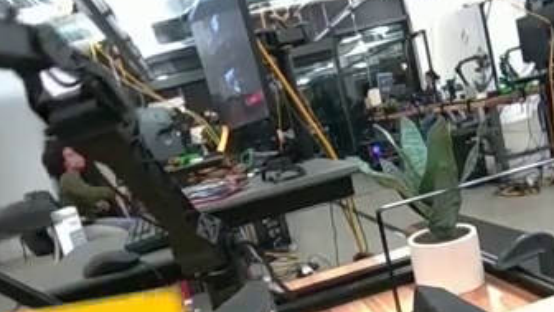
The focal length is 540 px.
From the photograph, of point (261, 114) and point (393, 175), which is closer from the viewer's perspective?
point (393, 175)

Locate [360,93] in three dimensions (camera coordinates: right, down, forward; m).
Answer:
(0.772, -0.563, 4.964)

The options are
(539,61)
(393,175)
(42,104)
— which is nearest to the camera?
(42,104)

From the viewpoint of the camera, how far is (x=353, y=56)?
4973mm

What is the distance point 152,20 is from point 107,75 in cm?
420.3

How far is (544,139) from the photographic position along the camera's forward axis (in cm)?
426.2

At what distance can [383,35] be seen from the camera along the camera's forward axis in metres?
5.010

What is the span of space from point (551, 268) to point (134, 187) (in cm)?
55.3

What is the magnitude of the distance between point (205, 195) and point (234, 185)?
81 millimetres

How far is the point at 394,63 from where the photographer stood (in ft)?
16.422

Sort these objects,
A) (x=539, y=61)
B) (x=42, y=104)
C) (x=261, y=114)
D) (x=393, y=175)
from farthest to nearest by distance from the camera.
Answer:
(x=539, y=61) → (x=261, y=114) → (x=393, y=175) → (x=42, y=104)

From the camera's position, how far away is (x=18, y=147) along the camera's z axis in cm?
446.0

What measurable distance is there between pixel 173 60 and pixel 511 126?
9.312 ft

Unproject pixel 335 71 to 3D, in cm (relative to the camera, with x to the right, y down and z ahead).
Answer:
(53.9, -75.1, 493.7)

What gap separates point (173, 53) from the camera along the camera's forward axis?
4568mm

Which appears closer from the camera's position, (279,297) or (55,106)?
(55,106)

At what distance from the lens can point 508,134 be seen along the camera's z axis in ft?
14.285

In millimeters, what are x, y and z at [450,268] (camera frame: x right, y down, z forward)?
(234, 150, 695)

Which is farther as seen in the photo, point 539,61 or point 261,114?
point 539,61

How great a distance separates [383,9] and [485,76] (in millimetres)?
1114

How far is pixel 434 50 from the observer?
16.364ft

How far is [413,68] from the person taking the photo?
16.418 ft

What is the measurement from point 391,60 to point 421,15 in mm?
485
